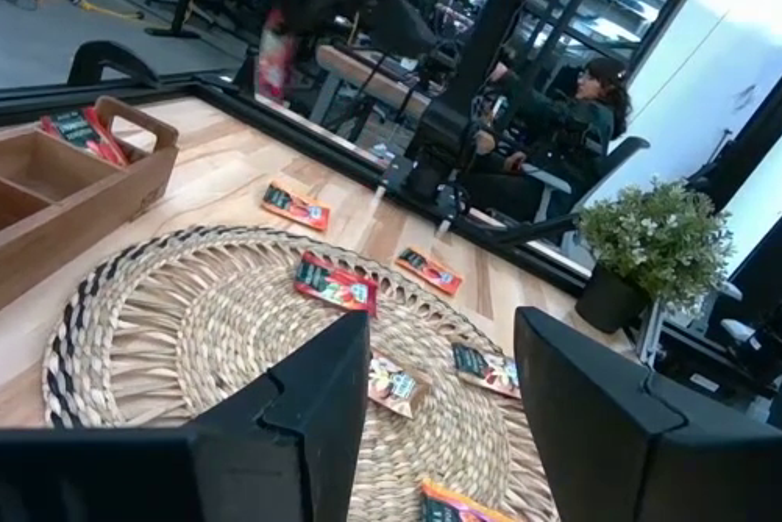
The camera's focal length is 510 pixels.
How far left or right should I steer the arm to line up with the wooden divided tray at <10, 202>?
Left by 24.7 cm
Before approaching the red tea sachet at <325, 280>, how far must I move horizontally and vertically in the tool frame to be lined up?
Left by 7.7 cm and down by 12.7 cm
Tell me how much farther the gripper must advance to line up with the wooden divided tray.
Around 19.7 cm
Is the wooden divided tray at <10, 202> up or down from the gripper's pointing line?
Down
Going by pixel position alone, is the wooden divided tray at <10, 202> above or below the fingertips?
Above
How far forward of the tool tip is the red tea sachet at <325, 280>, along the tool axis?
Around 31.5 cm
